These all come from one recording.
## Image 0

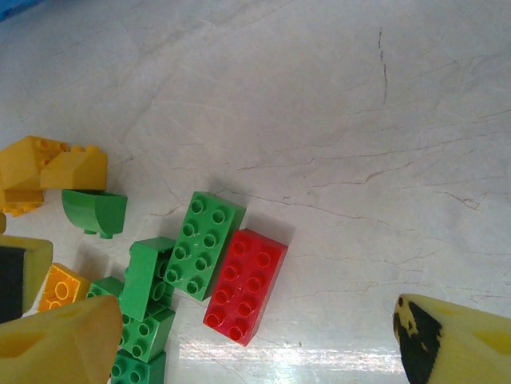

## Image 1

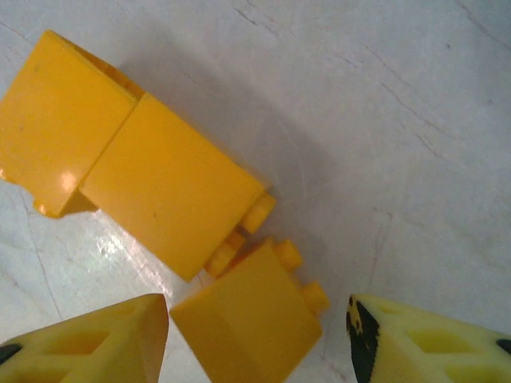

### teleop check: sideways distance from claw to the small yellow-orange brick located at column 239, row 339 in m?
Maybe 0.005 meters left.

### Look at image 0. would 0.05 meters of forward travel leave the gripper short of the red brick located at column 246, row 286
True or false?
true

